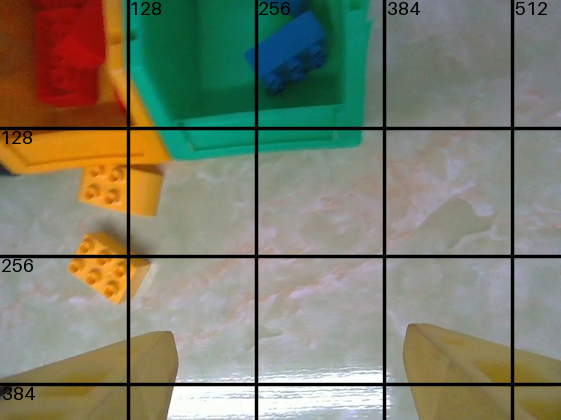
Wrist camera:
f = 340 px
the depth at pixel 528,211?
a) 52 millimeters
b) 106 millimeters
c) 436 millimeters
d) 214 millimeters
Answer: d
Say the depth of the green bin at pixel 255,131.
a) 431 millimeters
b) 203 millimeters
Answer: b
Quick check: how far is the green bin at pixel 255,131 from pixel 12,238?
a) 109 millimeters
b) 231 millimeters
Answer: b
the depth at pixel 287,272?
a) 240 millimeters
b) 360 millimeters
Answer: a
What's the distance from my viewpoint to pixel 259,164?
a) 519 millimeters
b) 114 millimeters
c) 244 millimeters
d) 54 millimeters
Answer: c
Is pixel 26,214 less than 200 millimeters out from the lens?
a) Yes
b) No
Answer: b
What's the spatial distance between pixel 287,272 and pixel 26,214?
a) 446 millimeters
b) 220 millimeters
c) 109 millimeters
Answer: b
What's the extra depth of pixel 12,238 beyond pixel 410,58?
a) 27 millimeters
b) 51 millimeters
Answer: b
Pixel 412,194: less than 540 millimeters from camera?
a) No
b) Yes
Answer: b
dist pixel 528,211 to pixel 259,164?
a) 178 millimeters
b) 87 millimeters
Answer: a
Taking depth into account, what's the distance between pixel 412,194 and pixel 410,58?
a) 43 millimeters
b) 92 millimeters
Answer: b
